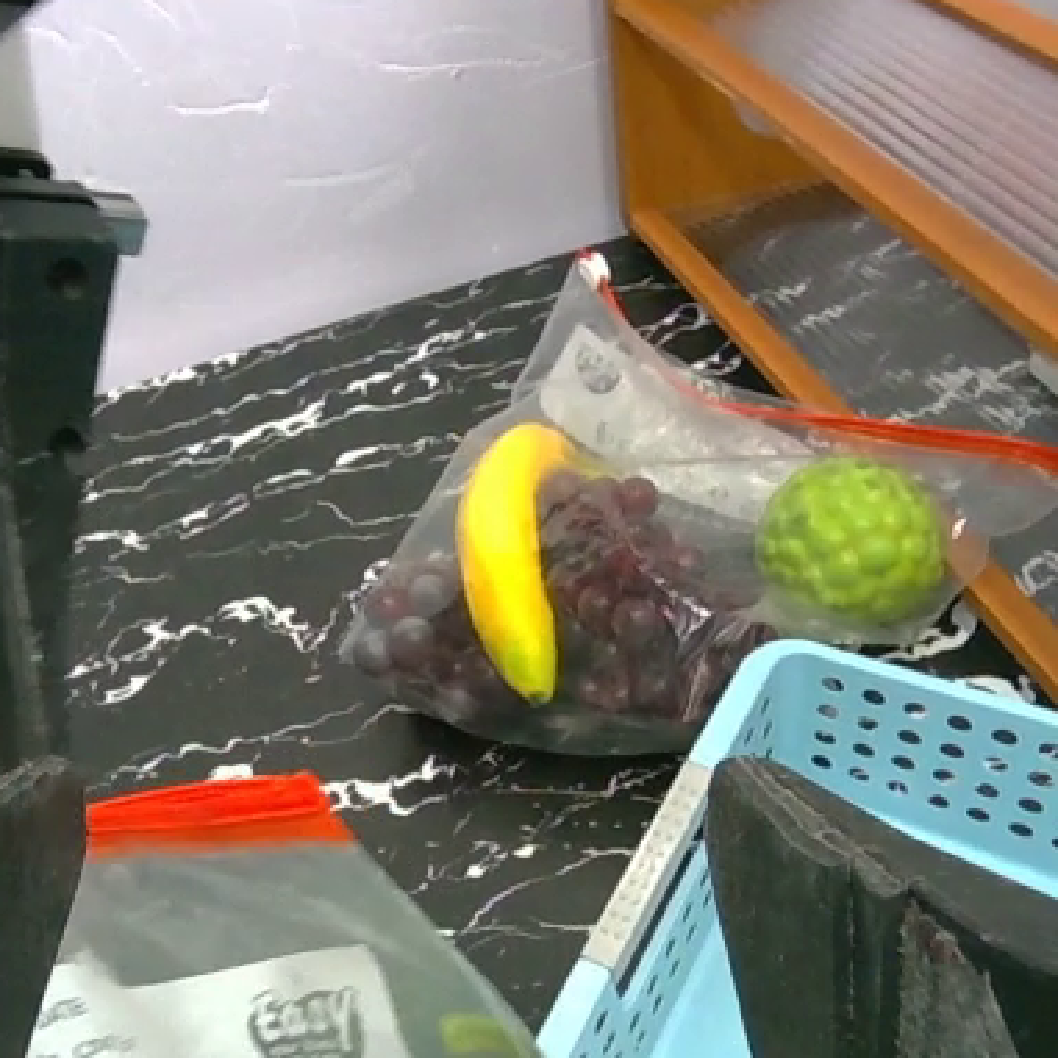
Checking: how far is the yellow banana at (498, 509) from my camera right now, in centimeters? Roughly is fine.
Estimated at 47 cm.
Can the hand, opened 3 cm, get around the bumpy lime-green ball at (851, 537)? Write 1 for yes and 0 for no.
0
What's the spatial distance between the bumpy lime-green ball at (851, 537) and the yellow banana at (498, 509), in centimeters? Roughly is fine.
The distance is about 14 cm.
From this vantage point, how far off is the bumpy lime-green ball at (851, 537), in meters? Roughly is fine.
Its depth is about 0.44 m.
